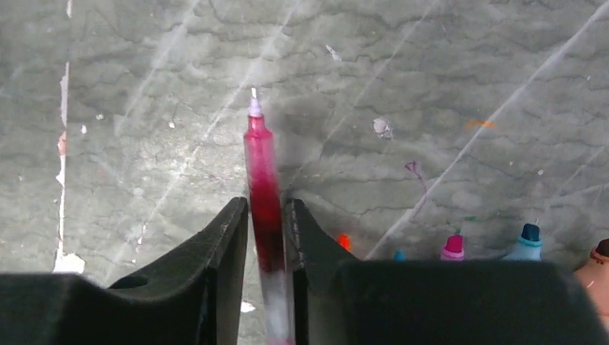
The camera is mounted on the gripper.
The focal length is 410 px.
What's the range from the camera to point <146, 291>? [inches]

2.6 in

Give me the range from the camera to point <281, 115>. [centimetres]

14.2 cm

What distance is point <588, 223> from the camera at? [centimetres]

14.5 cm

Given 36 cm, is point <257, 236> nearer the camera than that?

yes

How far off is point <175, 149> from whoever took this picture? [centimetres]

15.1 cm

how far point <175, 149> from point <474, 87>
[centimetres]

10.7 cm

